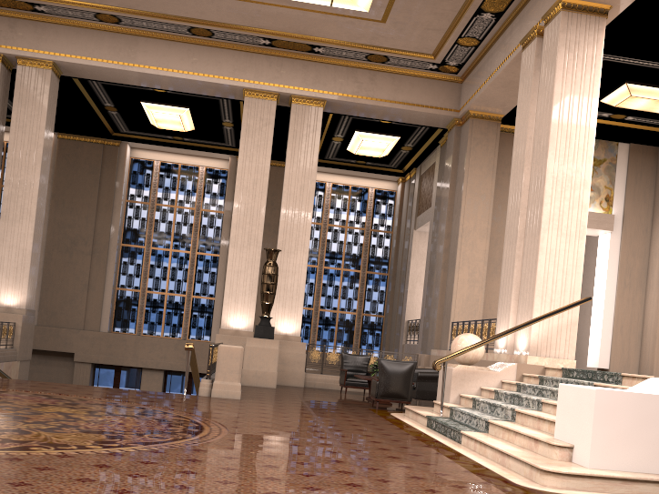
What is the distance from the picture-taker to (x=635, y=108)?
1626cm

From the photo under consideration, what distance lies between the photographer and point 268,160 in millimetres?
17932

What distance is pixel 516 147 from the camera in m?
13.4

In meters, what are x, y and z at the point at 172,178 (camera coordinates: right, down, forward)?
(-4.78, -2.05, 25.07)

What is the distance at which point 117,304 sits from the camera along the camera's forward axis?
24.5 metres

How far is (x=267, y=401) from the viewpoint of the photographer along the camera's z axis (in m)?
12.2

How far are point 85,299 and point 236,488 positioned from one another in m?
19.9

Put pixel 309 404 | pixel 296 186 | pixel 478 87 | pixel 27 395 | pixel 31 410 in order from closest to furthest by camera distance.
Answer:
pixel 31 410 → pixel 27 395 → pixel 309 404 → pixel 478 87 → pixel 296 186

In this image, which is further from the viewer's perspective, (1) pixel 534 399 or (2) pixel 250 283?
(2) pixel 250 283

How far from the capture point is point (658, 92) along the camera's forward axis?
50.8 feet

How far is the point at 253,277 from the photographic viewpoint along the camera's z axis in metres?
17.6

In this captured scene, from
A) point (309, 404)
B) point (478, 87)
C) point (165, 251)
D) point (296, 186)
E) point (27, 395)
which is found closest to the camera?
point (27, 395)

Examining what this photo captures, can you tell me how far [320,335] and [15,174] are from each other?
10.7 m

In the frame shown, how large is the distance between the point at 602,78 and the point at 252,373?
28.9 feet

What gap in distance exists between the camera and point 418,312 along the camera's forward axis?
22.7 m

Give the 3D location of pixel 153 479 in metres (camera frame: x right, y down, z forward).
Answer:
(-1.11, 1.47, 4.98)

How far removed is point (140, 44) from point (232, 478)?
14191 mm

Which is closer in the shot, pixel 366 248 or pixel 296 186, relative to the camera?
pixel 296 186

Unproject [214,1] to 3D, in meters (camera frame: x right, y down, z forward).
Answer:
(-2.19, -4.68, 16.06)

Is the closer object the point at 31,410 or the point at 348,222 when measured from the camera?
the point at 31,410

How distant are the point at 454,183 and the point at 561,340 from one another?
7.35 meters

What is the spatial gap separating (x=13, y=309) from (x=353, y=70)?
892 cm

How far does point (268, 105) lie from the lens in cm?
1807
